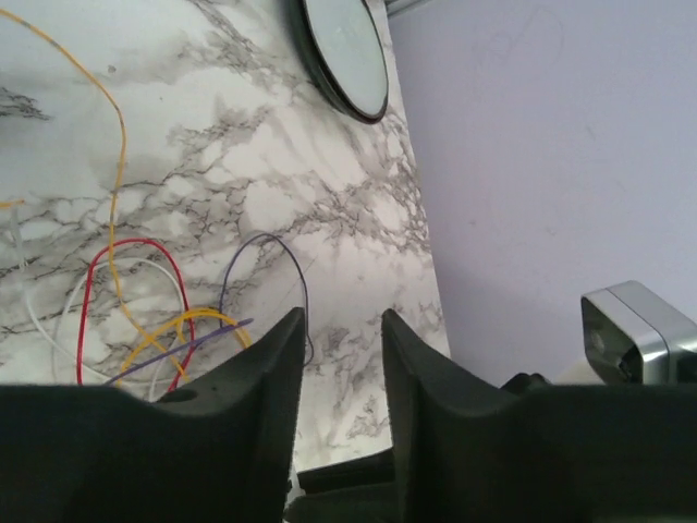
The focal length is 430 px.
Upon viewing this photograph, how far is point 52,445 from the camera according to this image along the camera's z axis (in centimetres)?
3.1

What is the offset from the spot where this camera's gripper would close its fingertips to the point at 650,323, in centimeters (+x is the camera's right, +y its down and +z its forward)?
(11.8, 0.4, 0.7)

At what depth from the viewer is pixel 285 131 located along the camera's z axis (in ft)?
1.311

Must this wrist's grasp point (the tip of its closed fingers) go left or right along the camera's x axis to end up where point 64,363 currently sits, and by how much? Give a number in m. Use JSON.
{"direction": "left", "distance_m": 0.132}

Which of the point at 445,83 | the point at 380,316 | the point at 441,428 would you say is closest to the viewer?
the point at 441,428

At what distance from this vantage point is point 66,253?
21.5 cm

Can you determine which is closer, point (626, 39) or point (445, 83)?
point (626, 39)

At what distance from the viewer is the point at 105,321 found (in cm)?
22.6

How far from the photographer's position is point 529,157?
2.255ft

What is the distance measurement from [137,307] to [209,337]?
0.181 ft

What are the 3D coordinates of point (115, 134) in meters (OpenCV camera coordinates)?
(-0.137, -0.076, 0.249)

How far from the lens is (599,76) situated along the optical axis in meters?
0.632

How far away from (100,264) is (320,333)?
0.685ft

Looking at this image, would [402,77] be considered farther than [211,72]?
Yes

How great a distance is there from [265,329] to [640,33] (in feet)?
2.204

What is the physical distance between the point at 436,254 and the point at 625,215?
0.298 meters

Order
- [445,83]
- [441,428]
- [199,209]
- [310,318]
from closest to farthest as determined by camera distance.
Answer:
1. [441,428]
2. [199,209]
3. [310,318]
4. [445,83]

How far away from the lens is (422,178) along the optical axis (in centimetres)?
77.4

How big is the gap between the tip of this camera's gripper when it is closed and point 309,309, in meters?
0.240

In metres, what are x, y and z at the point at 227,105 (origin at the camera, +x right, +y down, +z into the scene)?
(-0.096, -0.125, 0.336)

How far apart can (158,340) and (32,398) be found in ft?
0.779

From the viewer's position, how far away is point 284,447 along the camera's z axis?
113mm

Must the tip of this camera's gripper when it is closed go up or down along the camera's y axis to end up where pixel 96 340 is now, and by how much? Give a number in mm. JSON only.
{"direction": "down", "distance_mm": 23}

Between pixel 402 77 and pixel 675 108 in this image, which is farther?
pixel 402 77

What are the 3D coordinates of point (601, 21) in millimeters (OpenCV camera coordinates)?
(376, -358, 625)

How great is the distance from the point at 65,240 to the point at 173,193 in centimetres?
7.7

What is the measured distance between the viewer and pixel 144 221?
0.257m
